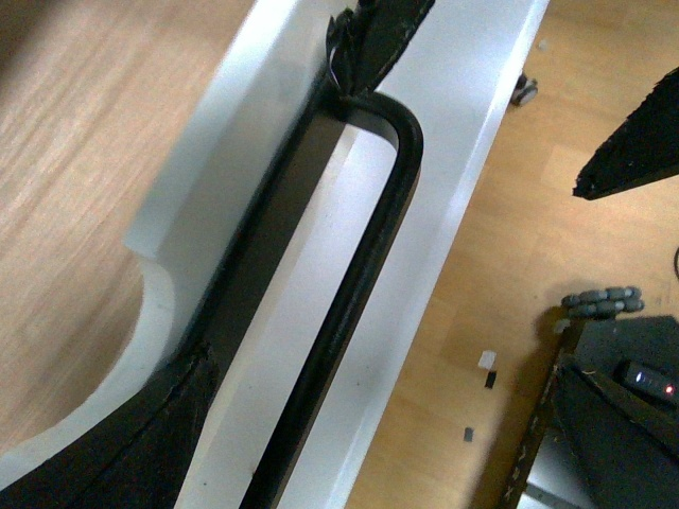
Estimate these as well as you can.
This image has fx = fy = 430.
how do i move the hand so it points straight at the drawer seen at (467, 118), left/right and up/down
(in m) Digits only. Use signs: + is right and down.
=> 0.080, -0.009
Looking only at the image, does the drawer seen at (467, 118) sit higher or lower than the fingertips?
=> higher
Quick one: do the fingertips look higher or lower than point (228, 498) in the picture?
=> higher
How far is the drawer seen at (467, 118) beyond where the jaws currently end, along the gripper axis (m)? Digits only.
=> 0.223
